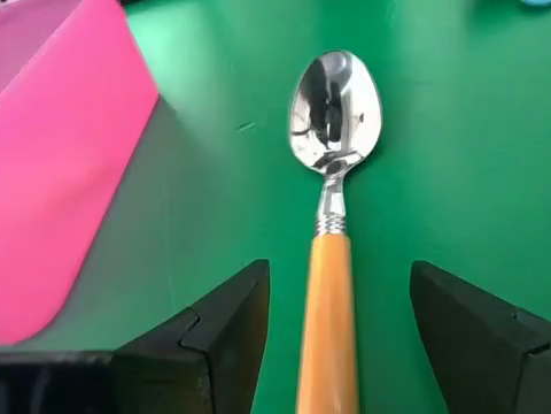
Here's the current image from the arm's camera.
Depth aside, aligning with the pink tray at x=16, y=173 needs a move of 12 cm to the left and 2 cm up.
The distance separating the orange-handled spoon at x=331, y=230 from the fingertips is 2 cm.
The approach-axis offset between the TCP and the pink tray at x=16, y=173 is 4 cm.
